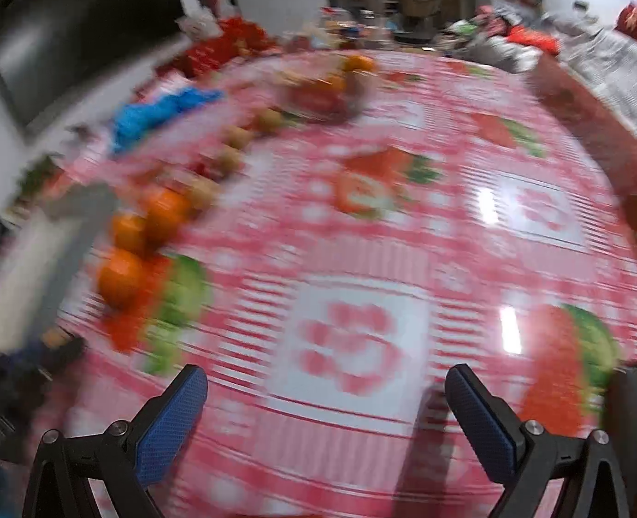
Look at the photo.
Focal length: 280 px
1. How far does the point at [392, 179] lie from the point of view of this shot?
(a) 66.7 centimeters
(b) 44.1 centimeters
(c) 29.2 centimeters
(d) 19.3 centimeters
(d) 19.3 centimeters
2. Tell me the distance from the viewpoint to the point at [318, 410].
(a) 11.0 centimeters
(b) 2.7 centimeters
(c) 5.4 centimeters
(a) 11.0 centimeters
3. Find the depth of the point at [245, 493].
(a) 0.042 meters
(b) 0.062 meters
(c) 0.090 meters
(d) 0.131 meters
(c) 0.090 meters
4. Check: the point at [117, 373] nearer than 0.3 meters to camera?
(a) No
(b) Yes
(b) Yes
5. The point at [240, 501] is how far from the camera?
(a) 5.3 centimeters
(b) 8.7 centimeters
(b) 8.7 centimeters
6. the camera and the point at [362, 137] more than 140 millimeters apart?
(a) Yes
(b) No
(a) Yes
